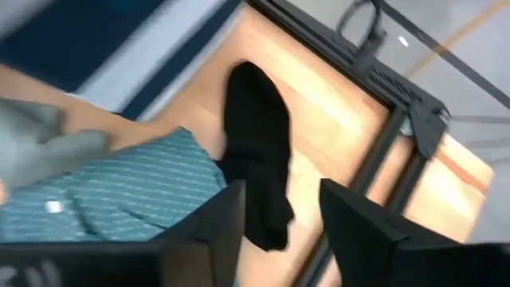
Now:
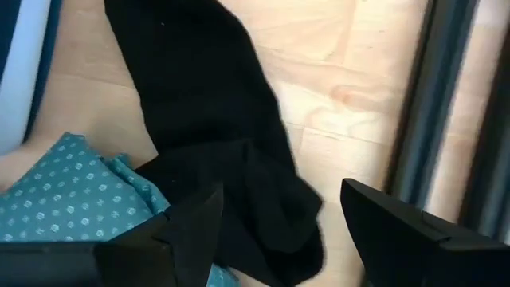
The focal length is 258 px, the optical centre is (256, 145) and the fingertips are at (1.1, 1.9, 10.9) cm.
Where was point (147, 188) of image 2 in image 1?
[218, 172]
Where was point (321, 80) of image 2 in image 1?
[314, 156]
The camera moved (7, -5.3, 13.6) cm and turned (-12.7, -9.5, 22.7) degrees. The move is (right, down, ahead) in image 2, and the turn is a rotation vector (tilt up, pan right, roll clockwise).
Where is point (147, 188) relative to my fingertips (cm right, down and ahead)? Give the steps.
Same point in image 1: (218, 172)
Lens distortion: small
Corrected for the turn = (218, 172) rotated by (12.7, 9.5, -22.7) degrees = (262, 120)
Parallax in x = 262 − 147 = 115 px
Pixels from centre = 262 − 256 = 6 px
Depth = (focal length × move right − pixels from centre × move ahead) ÷ parallax = (258 × 7 − 6 × 13.6) ÷ 115 = (1806 − 81.6) ÷ 115 = 1724.4 ÷ 115 = 15.0 cm
Right of the camera = (x − centre x) × depth ÷ focal length = (147 − 256) × 15.0 ÷ 258 = -6.3 cm
Down from the camera = (y − centre y) × depth ÷ focal length = (188 − 145) × 15.0 ÷ 258 = 2.5 cm
From the fingertips = (right, down, depth) − fingertips = (-6.3, 2.5, 15.0) − (1.1, 1.9, 10.9) = (-7.4, 0.6, 4.1) cm
Between the fingers? no
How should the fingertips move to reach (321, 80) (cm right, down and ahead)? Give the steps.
Same point in image 1: (314, 156)
Lens distortion: small
Corrected for the turn = (314, 156) rotated by (12.7, 9.5, -22.7) degrees = (350, 64)
Parallax in x = 350 − 321 = 29 px
Pixels from centre = 350 − 256 = 94 px
Depth = (focal length × move right − pixels from centre × move ahead) ÷ parallax = (258 × 7 − 94 × 13.6) ÷ 29 = (1806 − 1278.4) ÷ 29 = 527.6 ÷ 29 = 18.2 cm
Right of the camera = (x − centre x) × depth ÷ focal length = (321 − 256) × 18.2 ÷ 258 = 4.6 cm
Down from the camera = (y − centre y) × depth ÷ focal length = (80 − 145) × 18.2 ÷ 258 = -4.6 cm
From the fingertips = (right, down, depth) − fingertips = (4.6, -4.6, 18.2) − (1.1, 1.9, 10.9) = (3.5, -6.5, 7.3) cm
Between the fingers? no
